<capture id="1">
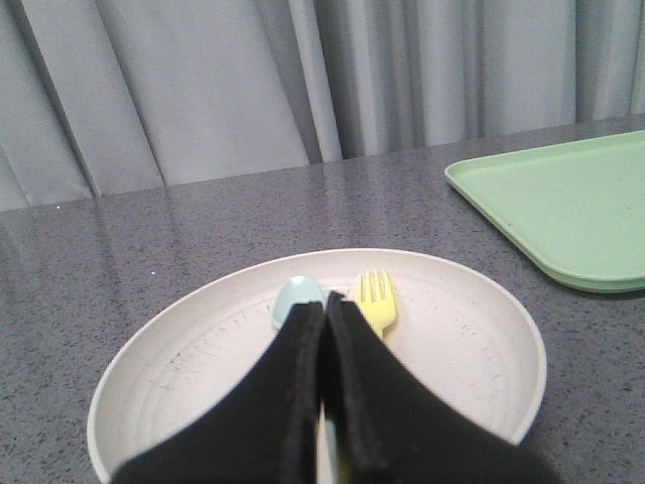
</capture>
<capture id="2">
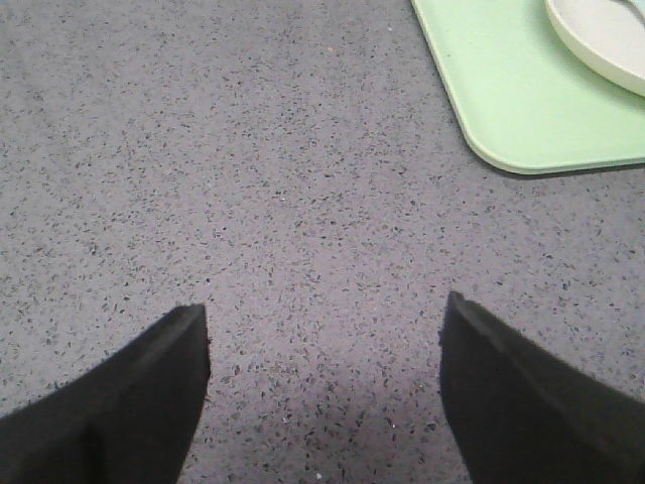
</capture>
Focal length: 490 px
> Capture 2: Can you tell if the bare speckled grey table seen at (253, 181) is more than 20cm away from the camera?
yes
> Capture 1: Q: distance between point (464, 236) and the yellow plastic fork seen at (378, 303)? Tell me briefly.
Just about 12.3cm.
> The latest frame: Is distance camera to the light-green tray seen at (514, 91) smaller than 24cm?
no
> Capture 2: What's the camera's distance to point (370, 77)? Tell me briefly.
About 34.7cm.
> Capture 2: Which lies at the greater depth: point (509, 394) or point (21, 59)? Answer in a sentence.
Point (21, 59) is farther.
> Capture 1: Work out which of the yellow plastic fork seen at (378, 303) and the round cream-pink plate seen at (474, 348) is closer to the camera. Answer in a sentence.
Pretty sure it's the round cream-pink plate.
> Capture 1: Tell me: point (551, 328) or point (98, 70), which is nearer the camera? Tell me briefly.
Should be point (551, 328).
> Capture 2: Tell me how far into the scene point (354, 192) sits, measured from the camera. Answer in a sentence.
I'd say 29.1cm.
